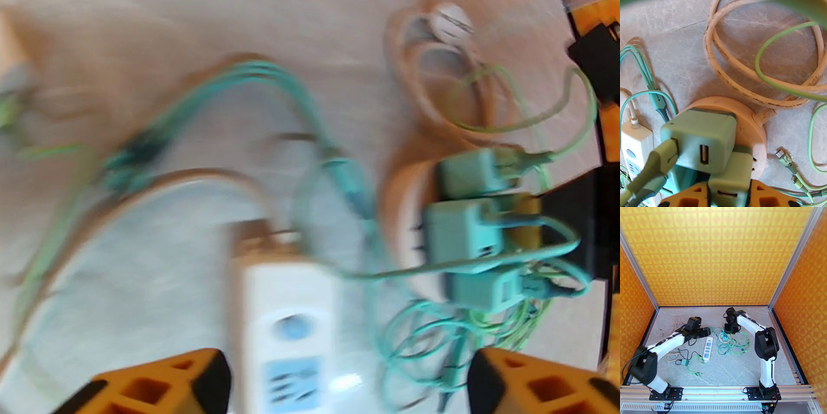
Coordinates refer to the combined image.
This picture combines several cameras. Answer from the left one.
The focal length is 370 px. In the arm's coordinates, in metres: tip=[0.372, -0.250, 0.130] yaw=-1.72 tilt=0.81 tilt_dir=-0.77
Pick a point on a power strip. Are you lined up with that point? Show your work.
Power strip: at (284, 338)
Spot straight below the gripper: (250, 305)
Offset right in the image ~ 0.018 m
Offset up in the image ~ -0.019 m
Image right, in the arm's axes = (cos(yaw), sin(yaw)) = (cos(-1.72), sin(-1.72)) = (-0.149, -0.989)
Image up, in the arm's axes = (-sin(yaw), cos(yaw)) = (0.989, -0.149)
Move = offset right * image right + offset up * image up = 0.018 * (-0.149, -0.989) + (-0.019) * (0.989, -0.149) = (-0.021, -0.015) m
New position = tip + move = (0.372, -0.250) + (-0.021, -0.015) = (0.351, -0.265) m
Distance to move = sqrt((-0.021)**2 + (-0.015)**2) = 0.026 m
Lined up (within 0.02 m)? 0.026 >= 0.02, so no
